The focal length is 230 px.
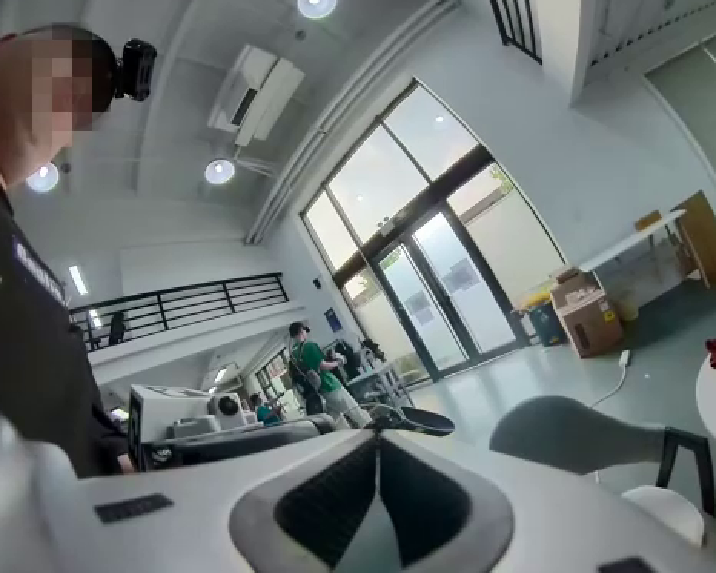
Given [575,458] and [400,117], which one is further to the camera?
[400,117]

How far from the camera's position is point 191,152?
3.491m

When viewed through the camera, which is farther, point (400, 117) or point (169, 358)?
point (400, 117)

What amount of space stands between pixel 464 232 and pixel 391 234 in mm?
1130

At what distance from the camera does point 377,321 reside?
3.996 meters

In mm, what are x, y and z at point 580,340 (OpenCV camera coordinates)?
(1984, 426, 1521)

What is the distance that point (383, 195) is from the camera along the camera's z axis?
3748 millimetres

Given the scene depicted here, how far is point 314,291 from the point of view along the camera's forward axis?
4.438m

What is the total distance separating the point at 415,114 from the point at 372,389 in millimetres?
4376

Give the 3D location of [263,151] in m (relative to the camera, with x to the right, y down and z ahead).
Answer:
(-1.848, -2.658, 4.168)

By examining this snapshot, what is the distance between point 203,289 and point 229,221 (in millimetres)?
1761

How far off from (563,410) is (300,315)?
4628 mm

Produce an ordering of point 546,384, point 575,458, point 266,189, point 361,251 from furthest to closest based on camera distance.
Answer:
point 266,189
point 361,251
point 546,384
point 575,458

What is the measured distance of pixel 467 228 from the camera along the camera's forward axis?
303.1 centimetres

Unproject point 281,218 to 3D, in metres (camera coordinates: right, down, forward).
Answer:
(-1.624, -1.459, 4.868)

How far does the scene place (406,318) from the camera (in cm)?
366.4

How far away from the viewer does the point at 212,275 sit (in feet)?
13.645

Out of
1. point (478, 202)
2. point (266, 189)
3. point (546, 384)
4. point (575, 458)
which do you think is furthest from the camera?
point (266, 189)

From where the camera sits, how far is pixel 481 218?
2.906 meters

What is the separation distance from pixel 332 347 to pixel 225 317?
6.369 feet

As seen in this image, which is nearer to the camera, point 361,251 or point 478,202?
point 478,202

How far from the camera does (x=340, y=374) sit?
12.175ft

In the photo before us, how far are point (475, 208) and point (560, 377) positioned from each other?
2.358 meters
